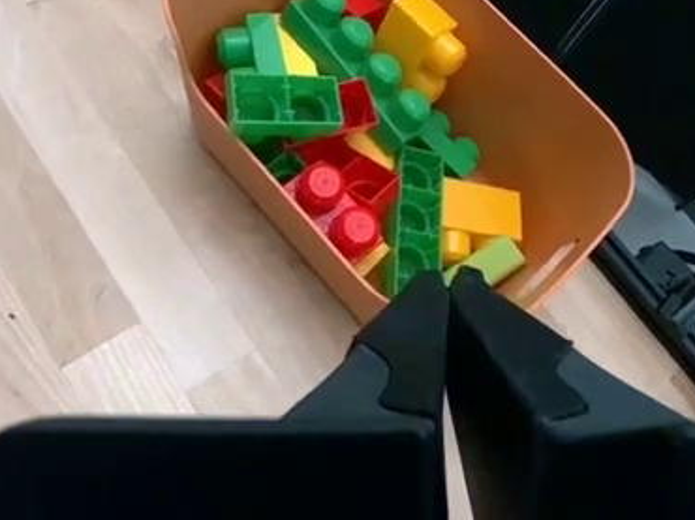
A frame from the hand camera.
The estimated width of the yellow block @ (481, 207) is 36 mm.
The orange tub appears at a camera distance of 412 mm.
